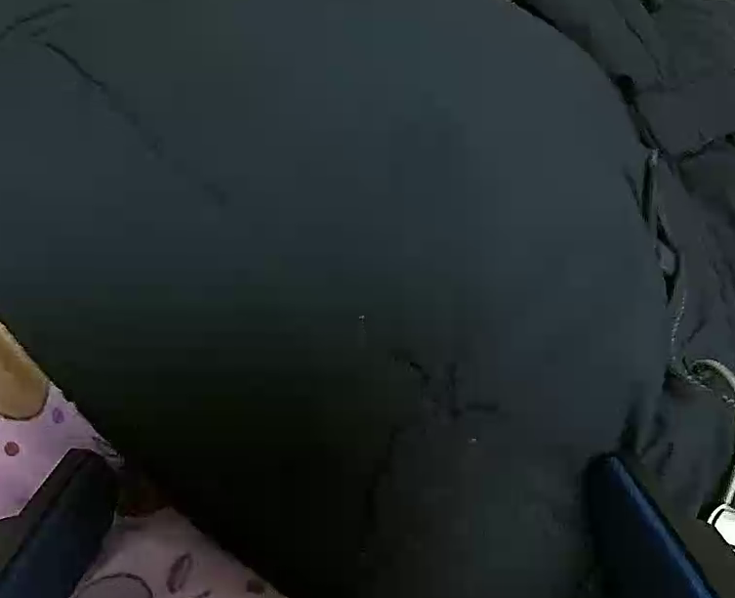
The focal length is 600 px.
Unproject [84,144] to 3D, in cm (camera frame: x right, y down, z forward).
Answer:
(-5.0, -2.8, 9.7)

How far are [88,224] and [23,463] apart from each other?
4.2cm

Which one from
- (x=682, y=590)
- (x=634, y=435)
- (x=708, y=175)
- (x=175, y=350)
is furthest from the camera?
(x=708, y=175)

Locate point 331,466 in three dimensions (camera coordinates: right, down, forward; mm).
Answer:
(-6, 26, 92)

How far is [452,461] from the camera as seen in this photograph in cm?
9.7

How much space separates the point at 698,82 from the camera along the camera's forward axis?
1.066 ft

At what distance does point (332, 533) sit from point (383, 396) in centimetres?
2.4

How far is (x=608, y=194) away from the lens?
13.6 cm

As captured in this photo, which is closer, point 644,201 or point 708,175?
point 644,201

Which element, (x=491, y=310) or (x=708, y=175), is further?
(x=708, y=175)

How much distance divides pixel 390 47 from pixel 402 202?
1.61 inches

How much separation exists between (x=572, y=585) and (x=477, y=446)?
0.03 metres

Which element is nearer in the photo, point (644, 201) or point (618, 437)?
point (618, 437)

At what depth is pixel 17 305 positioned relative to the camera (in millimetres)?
89

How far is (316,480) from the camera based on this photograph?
91 mm

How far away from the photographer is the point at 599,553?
9.7 centimetres

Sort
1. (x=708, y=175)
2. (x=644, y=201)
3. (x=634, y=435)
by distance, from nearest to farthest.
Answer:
(x=634, y=435), (x=644, y=201), (x=708, y=175)

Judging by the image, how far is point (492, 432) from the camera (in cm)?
10.2

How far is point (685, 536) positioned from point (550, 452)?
31mm

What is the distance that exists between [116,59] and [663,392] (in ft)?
0.44

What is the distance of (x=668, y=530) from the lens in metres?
0.08

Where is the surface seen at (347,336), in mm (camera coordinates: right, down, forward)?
(-3, 6, 100)

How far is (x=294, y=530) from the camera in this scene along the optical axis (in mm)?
88
